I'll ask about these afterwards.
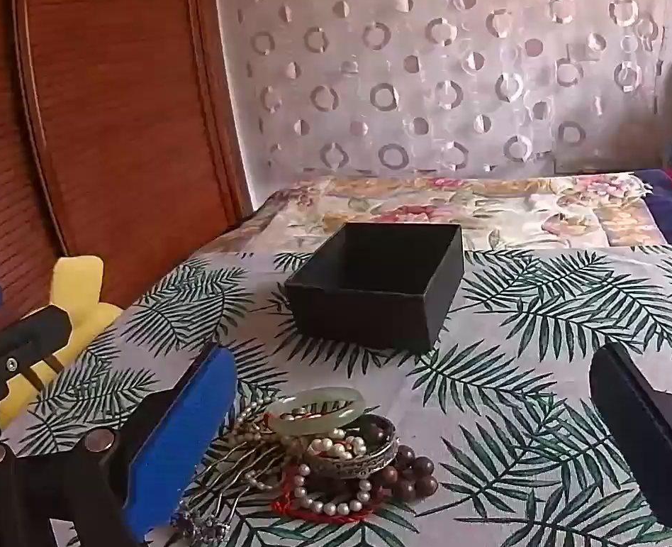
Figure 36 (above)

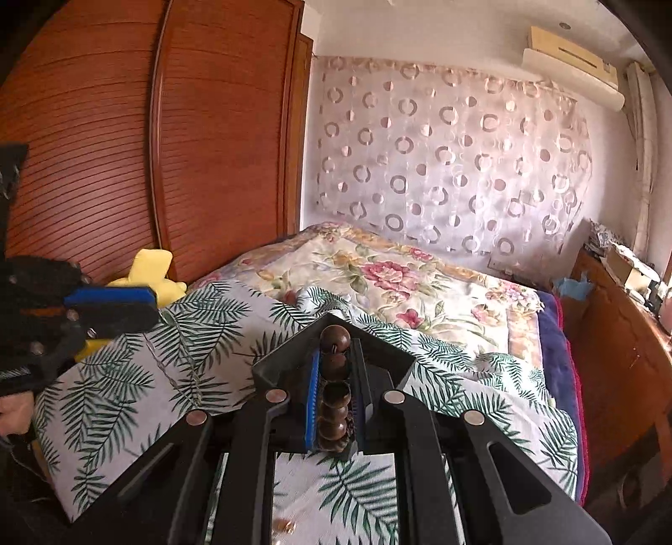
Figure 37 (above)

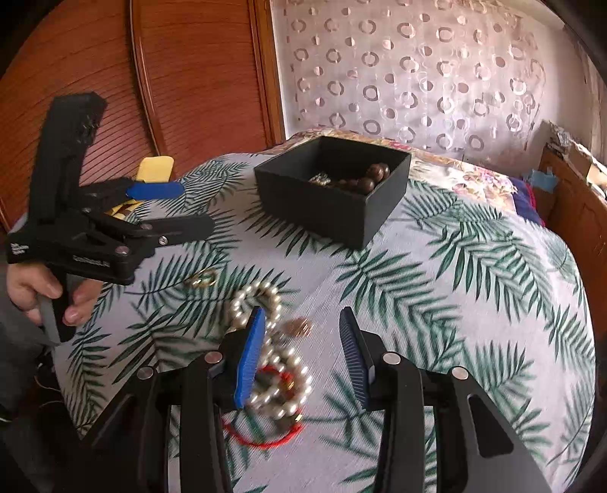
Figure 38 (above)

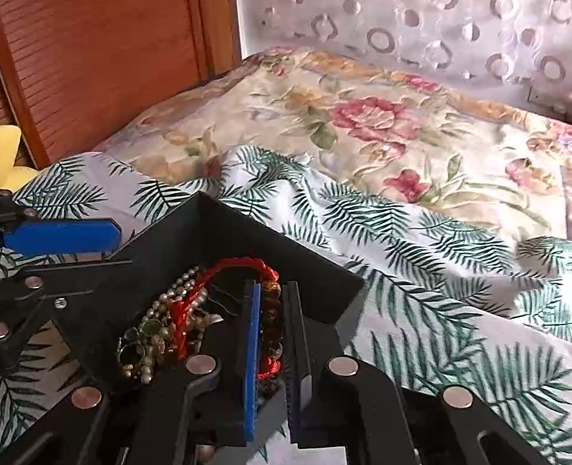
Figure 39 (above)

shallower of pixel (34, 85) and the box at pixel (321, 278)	the box at pixel (321, 278)
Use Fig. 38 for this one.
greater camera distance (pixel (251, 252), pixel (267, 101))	pixel (267, 101)
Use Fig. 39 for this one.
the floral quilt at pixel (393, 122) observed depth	0.95 metres
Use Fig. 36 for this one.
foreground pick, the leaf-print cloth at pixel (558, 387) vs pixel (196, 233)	the leaf-print cloth at pixel (558, 387)
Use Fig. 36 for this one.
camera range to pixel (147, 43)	1.07 metres
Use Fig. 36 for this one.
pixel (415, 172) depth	2.23 metres
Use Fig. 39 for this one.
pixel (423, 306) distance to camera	0.23 metres
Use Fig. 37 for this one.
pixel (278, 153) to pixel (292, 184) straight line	0.21 metres
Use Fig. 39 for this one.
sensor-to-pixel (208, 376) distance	0.08 metres
